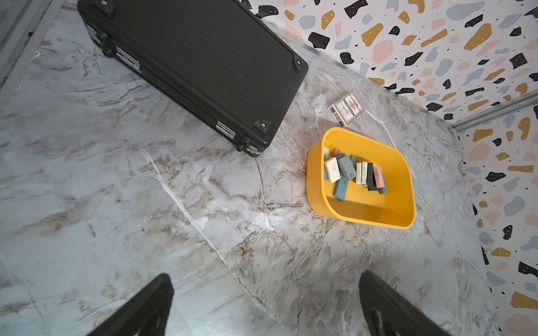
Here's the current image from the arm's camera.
**how much to move the arm left or right and up or down so it lines up with the black case at pixel 200,48
Measure in cm. Format: JSON Use signs: + is right and down.**
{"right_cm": -9.9, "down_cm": -11.9}

**In the approach direction, what's the distance between the fingertips and the black case at pixel 200,48 (cm)? Format: JSON**
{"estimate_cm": 27.4}

